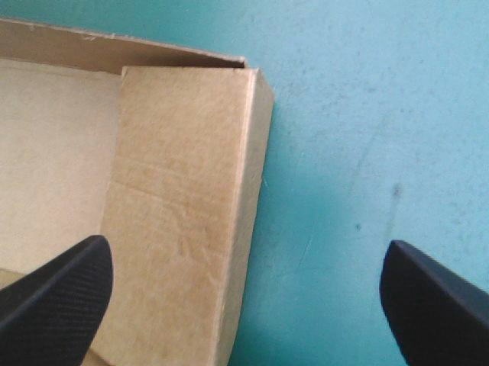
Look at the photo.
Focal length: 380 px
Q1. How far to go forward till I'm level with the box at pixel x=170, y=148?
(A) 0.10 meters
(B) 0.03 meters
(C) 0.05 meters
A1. A

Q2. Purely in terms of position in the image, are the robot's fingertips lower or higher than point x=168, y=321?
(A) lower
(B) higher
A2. B

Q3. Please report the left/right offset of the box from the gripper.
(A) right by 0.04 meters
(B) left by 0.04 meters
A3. B

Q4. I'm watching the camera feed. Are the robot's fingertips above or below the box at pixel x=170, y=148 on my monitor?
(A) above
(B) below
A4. B

